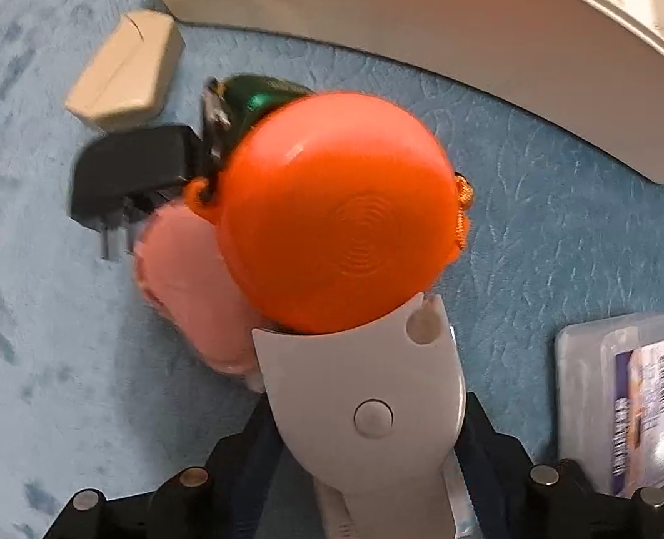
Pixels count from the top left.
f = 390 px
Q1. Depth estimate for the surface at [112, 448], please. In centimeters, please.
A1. About 14.4 centimeters from the camera.

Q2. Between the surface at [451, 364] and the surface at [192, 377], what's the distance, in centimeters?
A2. Straight line: 10.4 centimeters.

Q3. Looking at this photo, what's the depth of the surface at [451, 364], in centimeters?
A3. The camera is 9.5 centimeters from the surface at [451, 364].

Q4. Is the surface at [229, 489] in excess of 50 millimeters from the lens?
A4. yep

